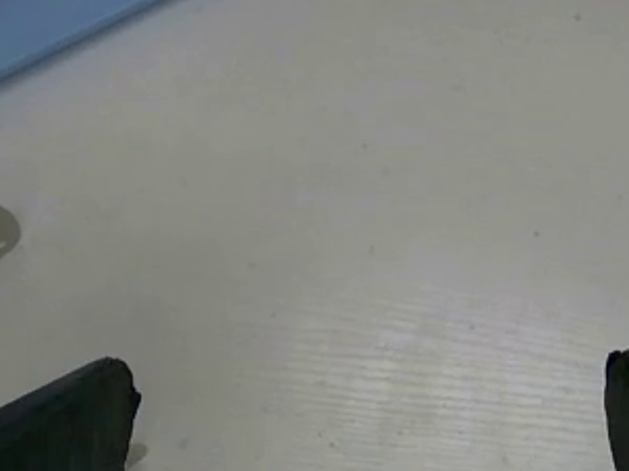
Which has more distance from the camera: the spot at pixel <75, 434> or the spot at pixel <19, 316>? the spot at pixel <19, 316>
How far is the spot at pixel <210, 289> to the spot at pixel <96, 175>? approximately 84 millimetres
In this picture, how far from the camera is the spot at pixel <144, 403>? approximately 369 millimetres
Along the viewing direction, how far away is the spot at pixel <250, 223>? approximately 411 millimetres
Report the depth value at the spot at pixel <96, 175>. approximately 418 millimetres
